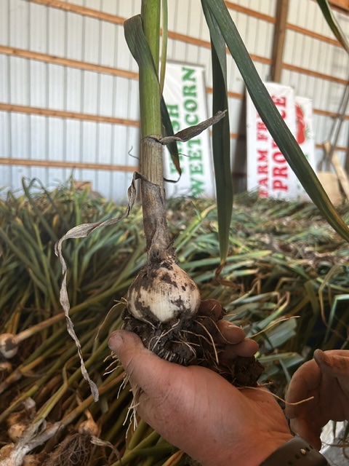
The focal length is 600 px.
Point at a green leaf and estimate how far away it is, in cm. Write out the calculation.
Pixel: (153, 79)
Edges: (131, 17), (179, 173)
Apparent span = √((179 − 131)² + (173 − 17)²) = 163 px
Physical span ≈ 13.1 cm
Depth = focal length × physical span / apparent span = 600 × 13.1 / 163 = 48.2 cm
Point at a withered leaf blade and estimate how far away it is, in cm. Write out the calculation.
Pixel: (63, 290)
Edges: (94, 399), (135, 172)
Apparent span = √((135 − 94)² + (399 − 172)²) = 231 px
Physical span ≈ 17.5 cm
Depth = focal length × physical span / apparent span = 600 × 17.5 / 231 = 45.5 cm
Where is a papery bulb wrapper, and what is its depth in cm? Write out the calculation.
Pixel: (163, 293)
Edges: (127, 295), (198, 292)
Apparent span = √((198 − 127)² + (295 − 292)²) = 71 px
Physical span ≈ 5.7 cm
Depth = focal length × physical span / apparent span = 600 × 5.7 / 71 = 48.2 cm
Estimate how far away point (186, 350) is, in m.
0.47
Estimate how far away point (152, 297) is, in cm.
47.1
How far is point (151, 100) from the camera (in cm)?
48.3
